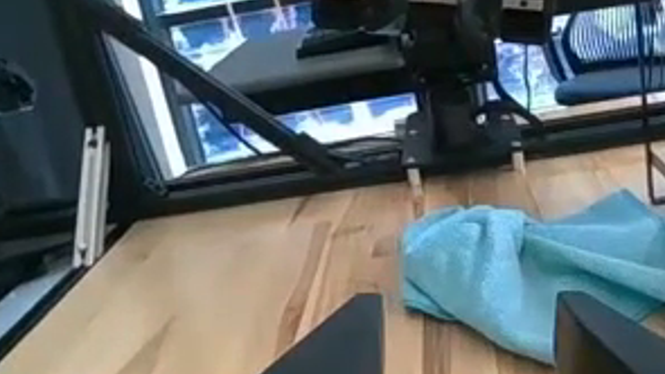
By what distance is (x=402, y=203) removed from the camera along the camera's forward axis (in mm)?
697

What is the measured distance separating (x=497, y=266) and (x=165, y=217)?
1.444 ft

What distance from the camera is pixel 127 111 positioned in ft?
2.555

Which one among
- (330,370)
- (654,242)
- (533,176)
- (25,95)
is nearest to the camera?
(330,370)

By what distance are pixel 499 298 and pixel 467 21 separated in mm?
247

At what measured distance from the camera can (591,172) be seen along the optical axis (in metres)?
0.670

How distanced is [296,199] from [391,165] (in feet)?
0.344

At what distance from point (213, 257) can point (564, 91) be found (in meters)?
2.281

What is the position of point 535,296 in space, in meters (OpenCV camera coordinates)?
(0.129, 0.070, 0.453)

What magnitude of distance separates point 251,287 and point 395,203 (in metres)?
0.177

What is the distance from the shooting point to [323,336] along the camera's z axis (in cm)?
8.9

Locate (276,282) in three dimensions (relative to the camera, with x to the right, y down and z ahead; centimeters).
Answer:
(-4.3, 7.6, 58.7)

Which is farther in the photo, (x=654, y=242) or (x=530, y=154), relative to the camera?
(x=530, y=154)

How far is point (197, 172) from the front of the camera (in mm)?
857

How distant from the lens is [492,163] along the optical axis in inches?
29.10

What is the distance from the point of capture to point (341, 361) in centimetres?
8.0

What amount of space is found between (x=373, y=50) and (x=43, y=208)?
21.74 inches

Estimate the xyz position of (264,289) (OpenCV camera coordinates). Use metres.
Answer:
(-0.052, 0.081, 0.583)

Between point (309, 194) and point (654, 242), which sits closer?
point (654, 242)

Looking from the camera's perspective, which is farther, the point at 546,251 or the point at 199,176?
the point at 199,176

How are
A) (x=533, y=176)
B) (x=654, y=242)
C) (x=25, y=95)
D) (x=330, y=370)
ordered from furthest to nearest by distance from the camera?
(x=25, y=95) → (x=533, y=176) → (x=654, y=242) → (x=330, y=370)

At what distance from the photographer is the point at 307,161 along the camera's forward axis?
77.7 cm

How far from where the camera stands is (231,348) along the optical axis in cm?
50.6
